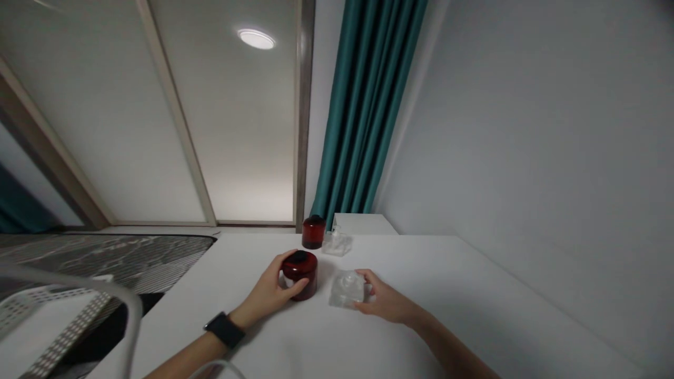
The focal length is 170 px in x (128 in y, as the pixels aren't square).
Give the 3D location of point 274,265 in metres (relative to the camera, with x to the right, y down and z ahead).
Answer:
(-0.126, 0.197, 0.334)

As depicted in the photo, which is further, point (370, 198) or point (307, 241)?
point (370, 198)

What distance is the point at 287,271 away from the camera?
34.1 centimetres

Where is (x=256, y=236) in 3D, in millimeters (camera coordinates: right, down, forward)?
(-837, 617, 1721)

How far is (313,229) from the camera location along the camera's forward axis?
0.510 metres

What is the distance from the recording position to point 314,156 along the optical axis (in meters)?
1.177

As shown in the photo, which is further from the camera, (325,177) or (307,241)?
(325,177)

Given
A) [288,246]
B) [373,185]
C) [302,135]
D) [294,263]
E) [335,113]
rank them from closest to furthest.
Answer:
[294,263], [335,113], [302,135], [373,185], [288,246]

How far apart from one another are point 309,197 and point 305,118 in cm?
76.8

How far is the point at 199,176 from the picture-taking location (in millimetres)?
1414

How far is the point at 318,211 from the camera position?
1.386 m

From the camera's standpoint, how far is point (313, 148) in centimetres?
115.3

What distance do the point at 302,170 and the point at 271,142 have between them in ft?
1.976

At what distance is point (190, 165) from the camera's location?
133.0 cm

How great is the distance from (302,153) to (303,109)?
1.198 ft

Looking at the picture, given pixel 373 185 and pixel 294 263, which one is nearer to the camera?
pixel 294 263

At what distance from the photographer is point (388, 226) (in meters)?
1.357

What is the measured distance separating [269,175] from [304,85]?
1131 mm

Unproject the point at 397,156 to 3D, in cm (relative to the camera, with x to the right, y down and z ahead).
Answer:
(45.6, -35.1, 124.0)

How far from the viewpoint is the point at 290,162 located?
5.740 ft

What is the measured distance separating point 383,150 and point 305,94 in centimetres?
66.4

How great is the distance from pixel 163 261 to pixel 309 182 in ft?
3.070

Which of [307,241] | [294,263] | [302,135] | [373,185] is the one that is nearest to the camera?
[294,263]
